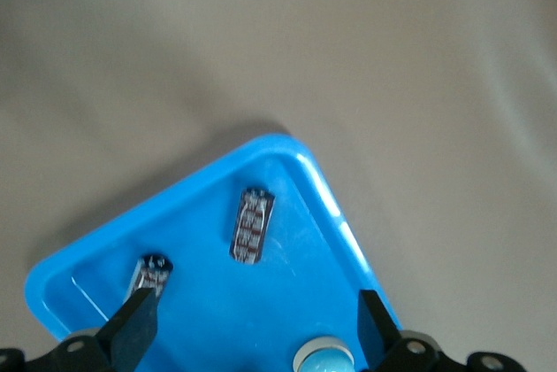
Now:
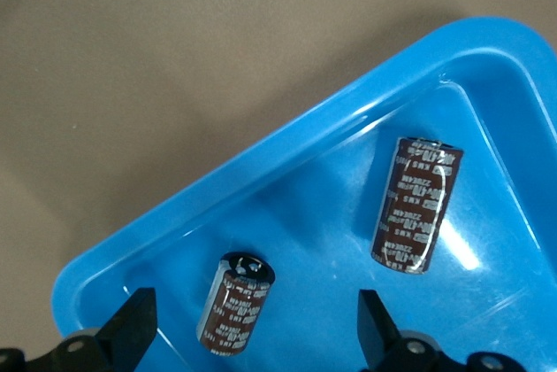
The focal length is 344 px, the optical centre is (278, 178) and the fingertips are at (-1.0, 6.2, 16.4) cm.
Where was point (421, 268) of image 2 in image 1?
[253, 260]
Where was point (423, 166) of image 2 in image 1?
[251, 206]
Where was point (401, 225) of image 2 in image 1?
[242, 237]
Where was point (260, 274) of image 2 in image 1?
[163, 265]
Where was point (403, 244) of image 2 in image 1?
[243, 247]
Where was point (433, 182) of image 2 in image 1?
[257, 215]
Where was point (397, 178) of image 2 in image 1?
[240, 212]
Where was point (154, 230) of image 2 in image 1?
[93, 243]
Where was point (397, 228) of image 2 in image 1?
[240, 238]
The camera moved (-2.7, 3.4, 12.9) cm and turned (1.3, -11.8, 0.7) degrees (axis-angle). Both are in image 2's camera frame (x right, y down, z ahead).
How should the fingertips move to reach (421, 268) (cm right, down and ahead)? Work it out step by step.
Same point in image 1: (253, 260)
Lens distortion: small
Without the rotation = (253, 260) rotated by (-1.3, 11.8, -0.7) degrees = (325, 269)
Parallax in x = 325 − 421 = -96 px
Pixels from centre = 325 − 278 = 47 px
Depth = (focal length × move right − pixels from centre × move ahead) / parallax = (344 × (-2.7) − 47 × 12.9) / (-96) = (-928.8 − 606.3) / (-96) = -1535.1 / (-96) = 16.0 cm
Right of the camera = (x − centre x) × depth / focal length = (421 − 278) × 16.0 / 344 = 6.7 cm
Down from the camera = (y − centre y) × depth / focal length = (268 − 178) × 16.0 / 344 = 4.2 cm
From the fingertips = (right, down, depth) − fingertips = (6.7, 4.2, 16.0) − (-1.0, 6.2, 16.4) = (7.7, -2.0, -0.4) cm
Between the fingers? no
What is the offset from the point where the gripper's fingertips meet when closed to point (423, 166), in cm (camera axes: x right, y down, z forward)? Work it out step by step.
Same point in image 1: (251, 206)
Lens distortion: small
Without the rotation = (251, 206) rotated by (-1.3, 11.8, -0.7) degrees = (323, 214)
Parallax in x = 323 − 423 = -100 px
Pixels from centre = 323 − 278 = 45 px
Depth = (focal length × move right − pixels from centre × move ahead) / parallax = (344 × (-2.7) − 45 × 12.9) / (-100) = (-928.8 − 580.5) / (-100) = -1509.3 / (-100) = 15.1 cm
Right of the camera = (x − centre x) × depth / focal length = (423 − 278) × 15.1 / 344 = 6.4 cm
Down from the camera = (y − centre y) × depth / focal length = (166 − 178) × 15.1 / 344 = -0.5 cm
From the fingertips = (right, down, depth) − fingertips = (6.4, -0.5, 15.1) − (-1.0, 6.2, 16.4) = (7.4, -6.7, -1.3) cm
Between the fingers? no
